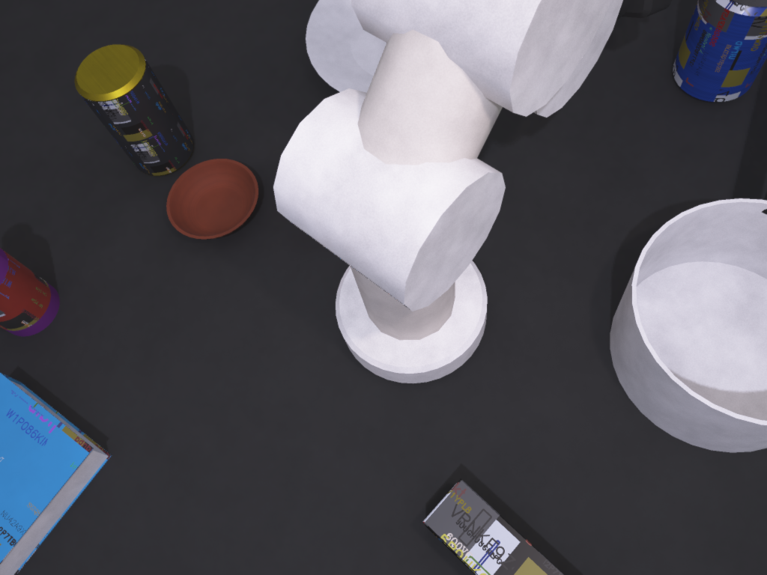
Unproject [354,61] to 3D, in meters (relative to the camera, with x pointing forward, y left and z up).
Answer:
(0.708, 0.031, 0.244)

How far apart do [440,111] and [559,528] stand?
326mm

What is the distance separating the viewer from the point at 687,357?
0.531 metres

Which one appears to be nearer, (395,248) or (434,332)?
(395,248)

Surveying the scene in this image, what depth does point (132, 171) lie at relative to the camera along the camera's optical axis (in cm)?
68.7

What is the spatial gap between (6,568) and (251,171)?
0.393 m

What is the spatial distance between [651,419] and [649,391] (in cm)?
4.5

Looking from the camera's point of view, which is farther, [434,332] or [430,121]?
[434,332]

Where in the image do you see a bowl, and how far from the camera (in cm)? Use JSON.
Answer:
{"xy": [212, 198], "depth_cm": 65.5}

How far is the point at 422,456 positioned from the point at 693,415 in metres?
0.203

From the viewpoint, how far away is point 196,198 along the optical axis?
0.656 metres

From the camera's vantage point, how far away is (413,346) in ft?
1.739

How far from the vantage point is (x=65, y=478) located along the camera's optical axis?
0.523 metres

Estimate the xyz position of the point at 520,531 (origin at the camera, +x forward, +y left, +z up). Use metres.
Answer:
(0.495, -0.103, -0.184)

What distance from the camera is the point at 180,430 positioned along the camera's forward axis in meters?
0.561

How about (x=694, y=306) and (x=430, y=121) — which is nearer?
(x=430, y=121)

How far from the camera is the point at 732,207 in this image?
48.9 cm

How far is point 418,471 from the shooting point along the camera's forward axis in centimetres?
52.2
